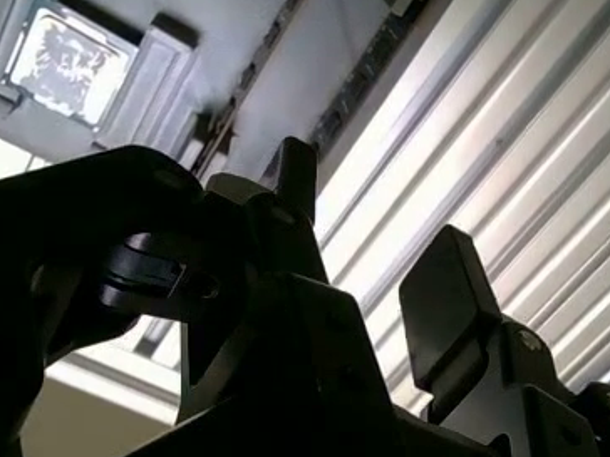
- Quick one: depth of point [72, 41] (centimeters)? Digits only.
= 23
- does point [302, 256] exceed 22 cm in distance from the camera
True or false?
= False
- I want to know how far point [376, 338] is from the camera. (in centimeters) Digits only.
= 33
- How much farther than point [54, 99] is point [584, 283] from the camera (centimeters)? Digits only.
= 7
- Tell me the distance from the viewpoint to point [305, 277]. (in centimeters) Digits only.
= 10
